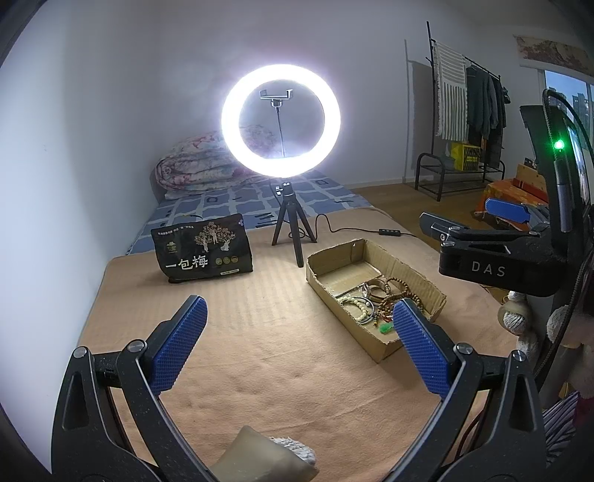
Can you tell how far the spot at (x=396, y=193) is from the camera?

About 1953 mm.

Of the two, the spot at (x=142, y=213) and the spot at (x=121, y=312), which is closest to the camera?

The spot at (x=121, y=312).

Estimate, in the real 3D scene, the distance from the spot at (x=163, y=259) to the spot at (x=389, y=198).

About 1788 mm.

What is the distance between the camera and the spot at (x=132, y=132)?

About 811 mm.

